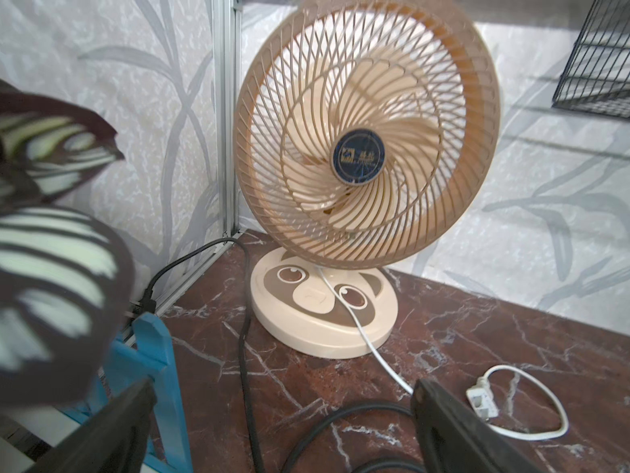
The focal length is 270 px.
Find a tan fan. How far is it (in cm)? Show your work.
Location: (368, 106)
Edge pixels: (238, 178), (483, 178)
Size in the image = 483 − 238 = 245 px
Actual size ≈ 22.8 cm
Depth = focal length × actual size / size in the image = 270 × 22.8 / 245 = 25.1 cm
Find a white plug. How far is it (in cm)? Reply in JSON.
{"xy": [479, 393], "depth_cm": 28.3}
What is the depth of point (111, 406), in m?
0.079
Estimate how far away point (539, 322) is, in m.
0.413
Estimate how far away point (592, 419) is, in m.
0.295
